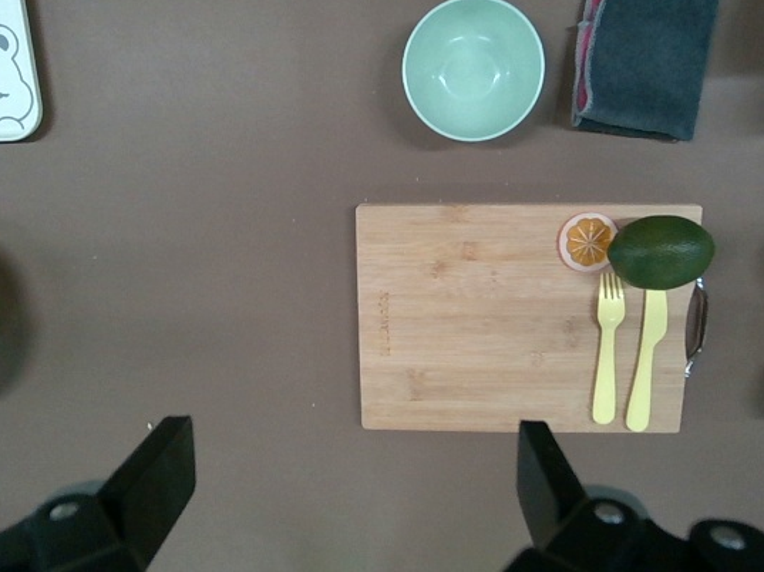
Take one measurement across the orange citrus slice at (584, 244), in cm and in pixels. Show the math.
Real size ≈ 5.6 cm
Opposite edges: (578, 269), (593, 212)
Size in the image = √((593 - 578)² + (269 - 212)²) = 59 px
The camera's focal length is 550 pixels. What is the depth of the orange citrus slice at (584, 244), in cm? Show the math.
Depth = focal length × real size / size in the image = 550 × 5.6 / 59 = 52.2 cm
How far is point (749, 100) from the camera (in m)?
0.509
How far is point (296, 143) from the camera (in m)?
0.542
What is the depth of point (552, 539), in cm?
10.1
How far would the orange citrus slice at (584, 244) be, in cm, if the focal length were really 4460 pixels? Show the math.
Depth = focal length × real size / size in the image = 4460 × 5.6 / 59 = 423.3 cm
